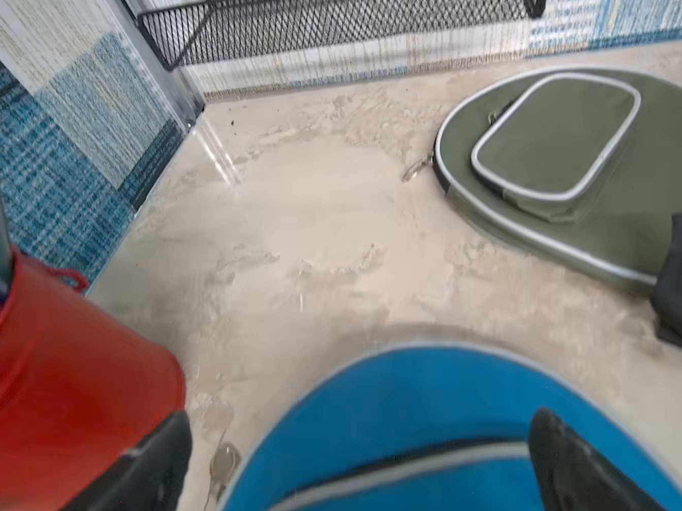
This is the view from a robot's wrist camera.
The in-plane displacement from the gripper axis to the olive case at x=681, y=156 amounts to 21.2 cm right and 2.7 cm up.
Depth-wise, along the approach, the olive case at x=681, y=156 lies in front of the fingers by 16.0 cm.
